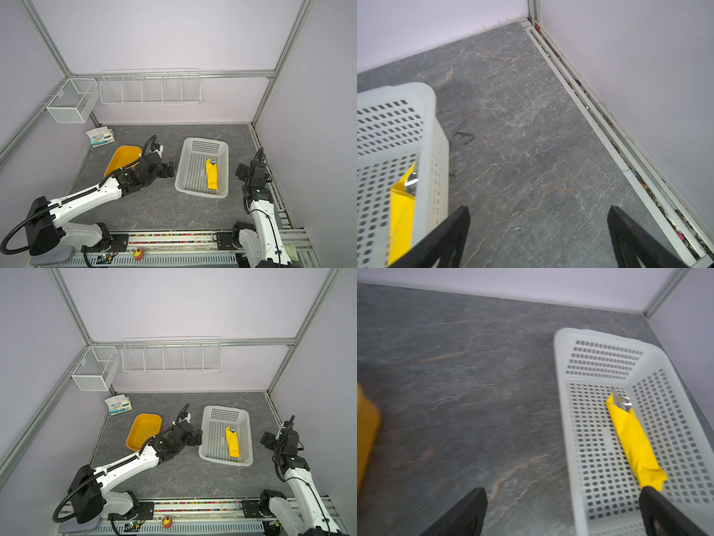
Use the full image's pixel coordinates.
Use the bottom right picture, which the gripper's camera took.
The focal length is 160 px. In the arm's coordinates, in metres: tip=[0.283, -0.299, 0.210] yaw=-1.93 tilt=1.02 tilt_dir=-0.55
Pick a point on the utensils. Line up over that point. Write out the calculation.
Utensils: at (622, 402)
Spot straight below the gripper: (521, 503)
Error right in the image ~ 0.223 m
Error up in the image ~ 0.200 m
Image right, in the arm's axes = (cos(yaw), sin(yaw)) = (cos(-1.93), sin(-1.93)) = (-0.352, -0.936)
Image up, in the arm's axes = (-sin(yaw), cos(yaw)) = (0.936, -0.352)
Move = error right * image right + error up * image up = 0.223 * (-0.352, -0.936) + 0.200 * (0.936, -0.352) = (0.109, -0.279) m
Goal = tip + move = (0.283, -0.299) + (0.109, -0.279) = (0.392, -0.578) m
Distance to move = sqrt(0.109**2 + (-0.279)**2) = 0.300 m
Lined up before moving (within 0.02 m)? 0.300 >= 0.02, so no
